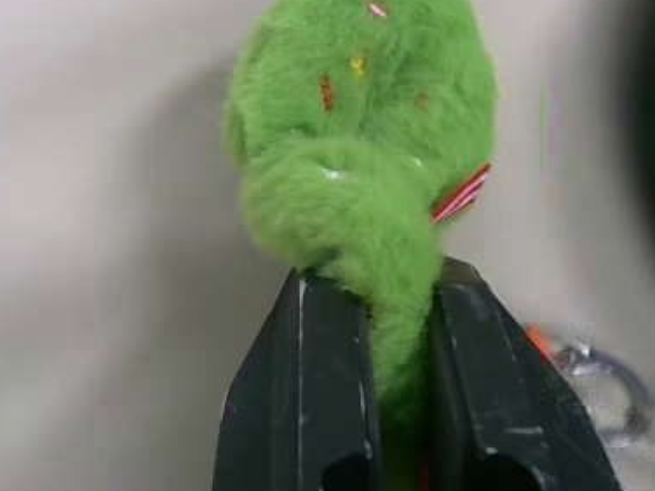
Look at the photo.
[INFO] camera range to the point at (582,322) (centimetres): 12.2
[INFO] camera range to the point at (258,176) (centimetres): 9.0
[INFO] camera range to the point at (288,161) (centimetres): 9.0
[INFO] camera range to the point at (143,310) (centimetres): 12.0
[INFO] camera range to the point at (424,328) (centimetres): 7.7
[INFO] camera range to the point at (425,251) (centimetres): 8.4
